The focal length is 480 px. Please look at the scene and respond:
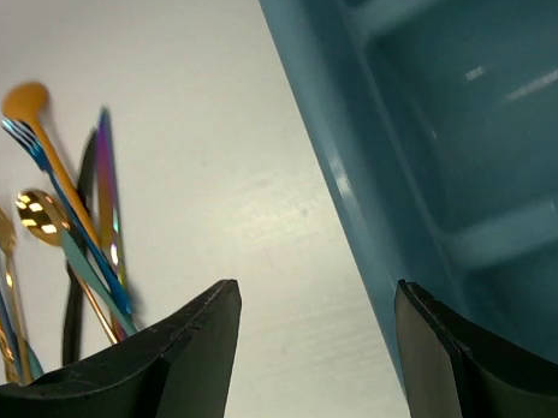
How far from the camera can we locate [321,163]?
19.4 cm

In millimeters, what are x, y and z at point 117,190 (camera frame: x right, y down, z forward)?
(-126, -14, 383)

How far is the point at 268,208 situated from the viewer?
312 mm

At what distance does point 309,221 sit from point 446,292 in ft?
0.394

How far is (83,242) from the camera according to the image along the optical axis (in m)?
0.392

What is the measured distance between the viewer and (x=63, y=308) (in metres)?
0.408

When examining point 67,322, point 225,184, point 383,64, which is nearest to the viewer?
point 383,64

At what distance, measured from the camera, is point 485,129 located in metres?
0.237

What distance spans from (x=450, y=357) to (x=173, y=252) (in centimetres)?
29.0

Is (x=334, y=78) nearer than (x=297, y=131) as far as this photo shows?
Yes

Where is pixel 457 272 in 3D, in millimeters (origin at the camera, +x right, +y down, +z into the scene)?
(77, 27, 198)

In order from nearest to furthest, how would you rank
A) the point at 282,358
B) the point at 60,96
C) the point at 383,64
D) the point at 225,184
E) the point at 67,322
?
1. the point at 383,64
2. the point at 282,358
3. the point at 225,184
4. the point at 67,322
5. the point at 60,96

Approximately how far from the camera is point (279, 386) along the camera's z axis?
30.0 cm

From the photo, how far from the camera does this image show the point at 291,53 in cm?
20.2

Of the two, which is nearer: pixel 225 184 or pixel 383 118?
pixel 383 118

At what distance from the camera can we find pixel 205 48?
0.348m

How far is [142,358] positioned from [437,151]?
206mm

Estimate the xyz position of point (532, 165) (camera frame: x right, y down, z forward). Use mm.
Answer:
(125, -22, 226)

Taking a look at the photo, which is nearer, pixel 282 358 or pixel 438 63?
pixel 438 63

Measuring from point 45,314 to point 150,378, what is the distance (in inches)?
15.46

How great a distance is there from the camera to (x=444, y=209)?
8.93 inches

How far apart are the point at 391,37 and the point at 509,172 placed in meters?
0.089

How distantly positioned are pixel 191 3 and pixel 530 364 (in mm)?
349
